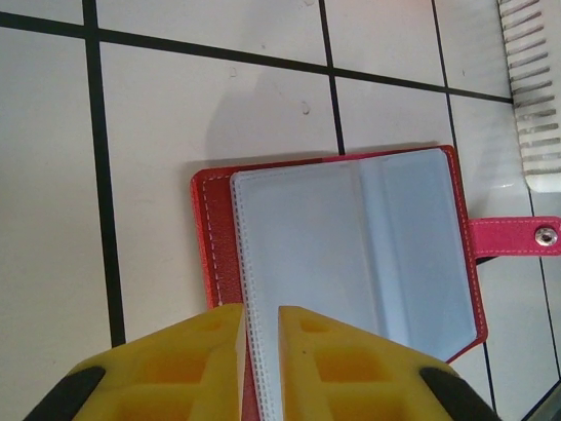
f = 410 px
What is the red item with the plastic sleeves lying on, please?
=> It is lying on a white tiled surface with dark grout lines.
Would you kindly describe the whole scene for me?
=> A white tiled surface with dark grout lines fills the background, and a few small clear drops can be seen on it. An open red holder with cloudy plastic sleeves and a pinkish snap strap lies in the middle, with part of a white ridged or slotted object at the upper right. The two yellow fingers of a gripper reach in from the bottom edge.
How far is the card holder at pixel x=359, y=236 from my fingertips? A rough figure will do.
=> about 0.08 m
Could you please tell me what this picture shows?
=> It shows a red holder with clear plastic sleeves and a snap strap lying open on white tiles, with a yellow gripper in front of it.
